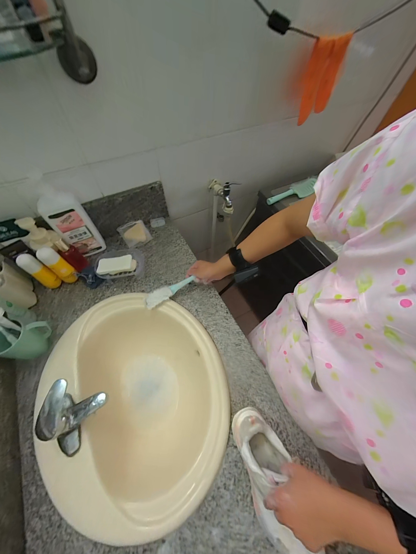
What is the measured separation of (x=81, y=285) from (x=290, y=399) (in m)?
0.671

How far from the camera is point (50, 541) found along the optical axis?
0.383m

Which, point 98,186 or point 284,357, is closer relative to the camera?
point 284,357

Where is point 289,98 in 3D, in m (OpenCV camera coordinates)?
(0.302, -0.665, 0.745)

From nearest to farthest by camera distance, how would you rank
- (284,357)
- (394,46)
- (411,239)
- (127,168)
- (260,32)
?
1. (411,239)
2. (284,357)
3. (260,32)
4. (127,168)
5. (394,46)

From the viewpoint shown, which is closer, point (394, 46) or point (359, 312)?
point (359, 312)

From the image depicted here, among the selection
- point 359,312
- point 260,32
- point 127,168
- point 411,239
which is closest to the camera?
point 411,239

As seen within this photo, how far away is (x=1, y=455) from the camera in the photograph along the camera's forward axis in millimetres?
411

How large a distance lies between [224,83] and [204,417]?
3.503 ft

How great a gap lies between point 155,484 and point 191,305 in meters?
0.431

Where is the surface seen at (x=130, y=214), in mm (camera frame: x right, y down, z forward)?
(-280, -225, 719)

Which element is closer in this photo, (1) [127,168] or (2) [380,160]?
(2) [380,160]

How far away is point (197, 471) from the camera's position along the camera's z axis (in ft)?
1.419

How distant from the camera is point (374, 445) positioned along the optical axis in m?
0.218

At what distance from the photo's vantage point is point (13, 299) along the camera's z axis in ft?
1.765

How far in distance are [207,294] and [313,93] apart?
2.415 feet

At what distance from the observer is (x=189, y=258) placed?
2.364ft

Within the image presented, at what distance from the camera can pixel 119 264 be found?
638 millimetres

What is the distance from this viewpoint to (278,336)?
17.15 inches

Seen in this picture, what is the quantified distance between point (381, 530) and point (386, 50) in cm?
128.4

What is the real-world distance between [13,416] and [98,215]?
0.586m

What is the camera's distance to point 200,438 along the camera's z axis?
1.896 feet

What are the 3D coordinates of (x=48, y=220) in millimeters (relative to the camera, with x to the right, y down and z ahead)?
(-446, -159, 560)
